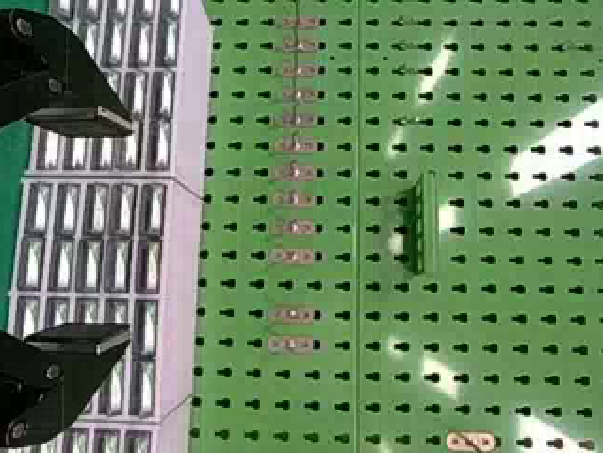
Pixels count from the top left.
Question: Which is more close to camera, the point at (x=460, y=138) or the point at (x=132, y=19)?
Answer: The point at (x=460, y=138) and the point at (x=132, y=19) differ in depth, and the closer of them is the point at (x=132, y=19).

